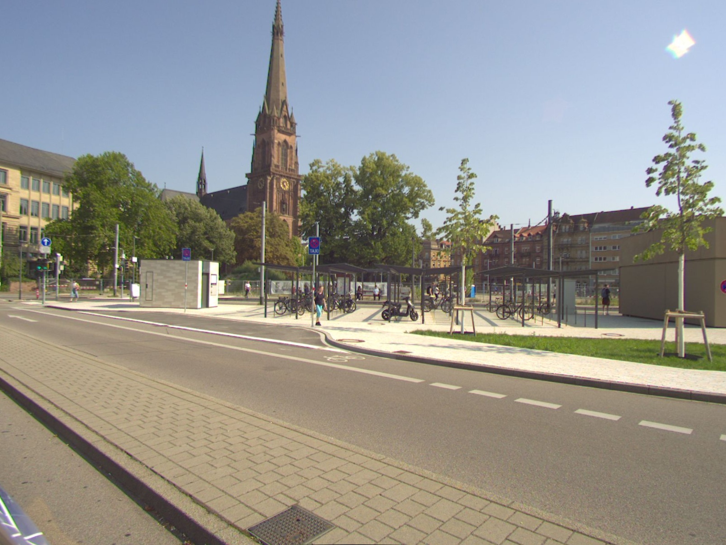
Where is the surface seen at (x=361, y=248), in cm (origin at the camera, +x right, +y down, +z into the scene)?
(-27, -352, 6851)

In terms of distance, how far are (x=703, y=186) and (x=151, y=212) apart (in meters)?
70.4

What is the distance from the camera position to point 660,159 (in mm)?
11120

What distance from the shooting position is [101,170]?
6541 centimetres

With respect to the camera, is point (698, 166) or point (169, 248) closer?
point (698, 166)

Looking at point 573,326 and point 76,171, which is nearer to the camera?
point 573,326

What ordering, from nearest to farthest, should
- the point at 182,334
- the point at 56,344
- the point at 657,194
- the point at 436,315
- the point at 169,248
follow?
1. the point at 56,344
2. the point at 657,194
3. the point at 182,334
4. the point at 436,315
5. the point at 169,248

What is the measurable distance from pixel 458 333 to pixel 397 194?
49090 mm

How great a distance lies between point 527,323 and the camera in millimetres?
22057

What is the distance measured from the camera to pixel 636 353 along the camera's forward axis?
12208 mm

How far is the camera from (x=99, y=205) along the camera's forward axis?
6485 cm

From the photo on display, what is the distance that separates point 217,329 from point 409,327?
26.0 ft

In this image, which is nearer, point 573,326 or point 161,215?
point 573,326

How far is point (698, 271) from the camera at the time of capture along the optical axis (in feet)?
65.7

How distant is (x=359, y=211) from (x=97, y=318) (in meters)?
56.8

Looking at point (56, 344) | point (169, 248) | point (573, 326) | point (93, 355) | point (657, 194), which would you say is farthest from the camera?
point (169, 248)

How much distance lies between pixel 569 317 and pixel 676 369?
17712 millimetres

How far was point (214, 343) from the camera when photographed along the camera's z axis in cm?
1181

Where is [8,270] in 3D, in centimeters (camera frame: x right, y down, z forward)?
(-4719, -25, 5942)

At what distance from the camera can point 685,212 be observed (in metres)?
10.8

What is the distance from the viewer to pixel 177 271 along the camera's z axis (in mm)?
26497

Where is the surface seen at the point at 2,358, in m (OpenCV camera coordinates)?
(-6.39, 1.47, 7.91)

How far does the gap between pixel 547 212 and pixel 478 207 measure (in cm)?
1565
